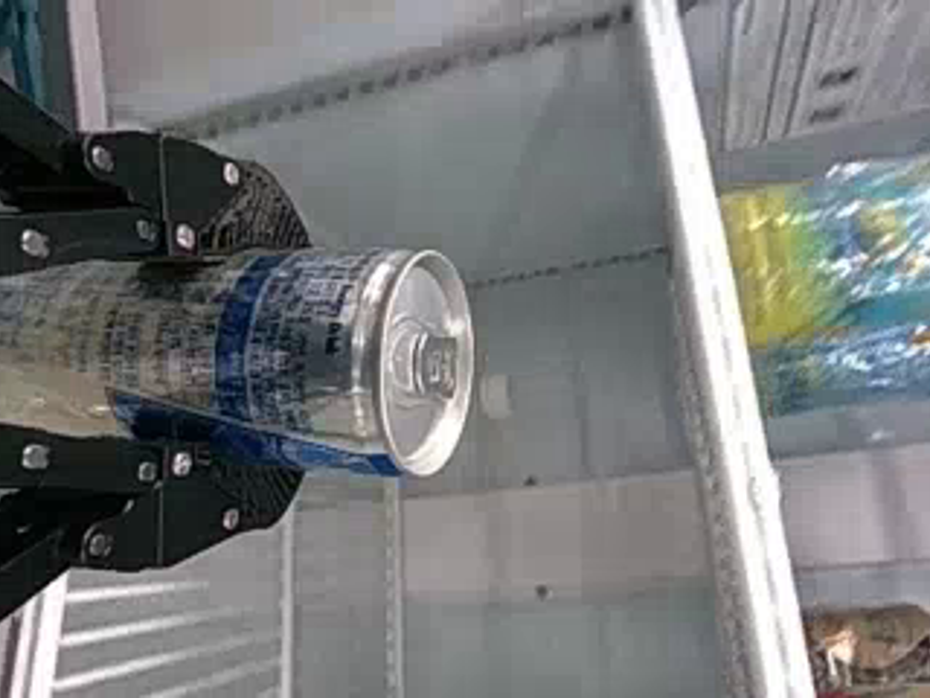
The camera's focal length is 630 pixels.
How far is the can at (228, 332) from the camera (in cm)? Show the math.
Physical size ≈ 4.2 cm
Opposite edges: (228, 260), (228, 455)
Apparent size = 455 − 260 = 195 px
Distance from the camera = focal length × physical size / apparent size = 630 × 4.2 / 195 = 13.6 cm
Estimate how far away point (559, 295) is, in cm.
59.8
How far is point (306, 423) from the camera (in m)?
0.125
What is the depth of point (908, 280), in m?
0.221
